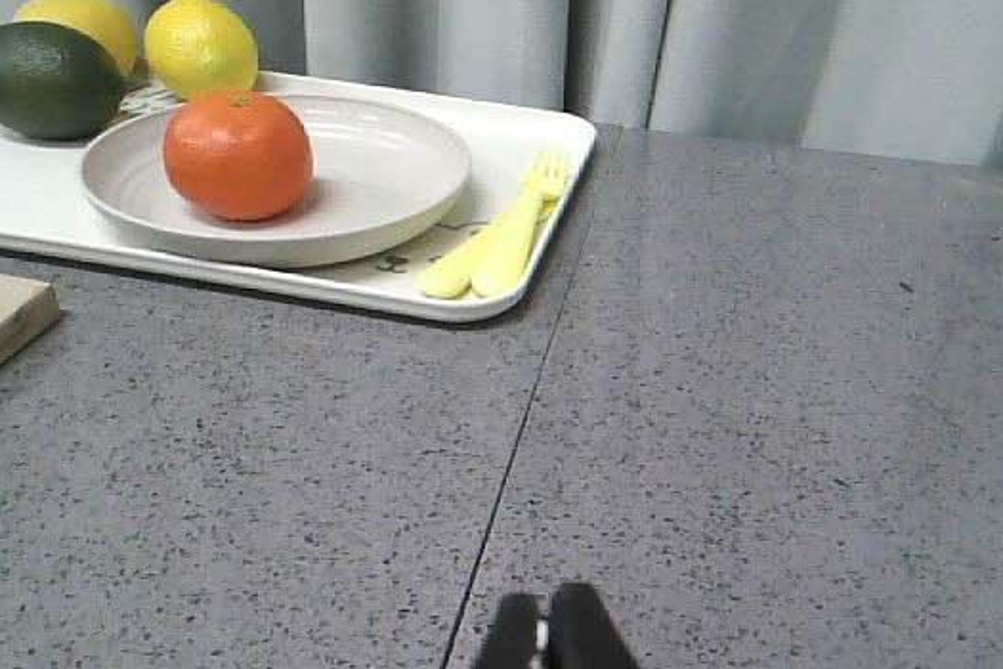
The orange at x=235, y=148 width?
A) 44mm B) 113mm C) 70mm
C
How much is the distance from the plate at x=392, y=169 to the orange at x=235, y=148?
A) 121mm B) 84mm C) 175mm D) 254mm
A
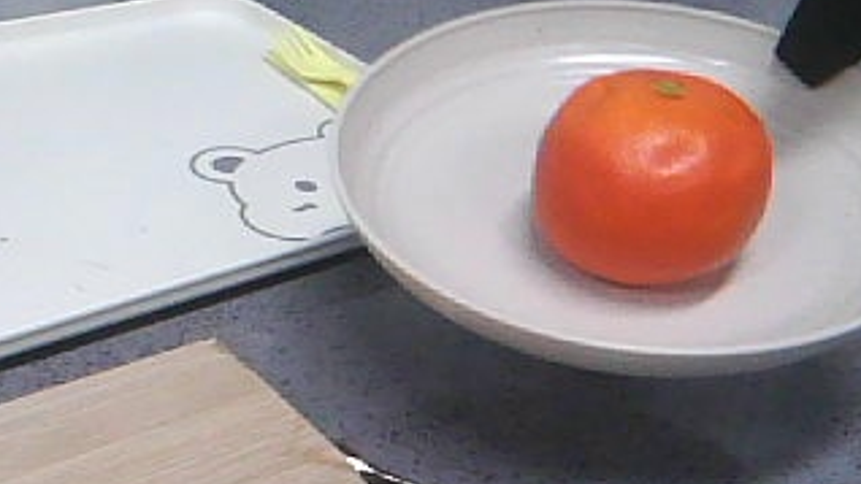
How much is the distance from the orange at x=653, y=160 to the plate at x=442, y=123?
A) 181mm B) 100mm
B
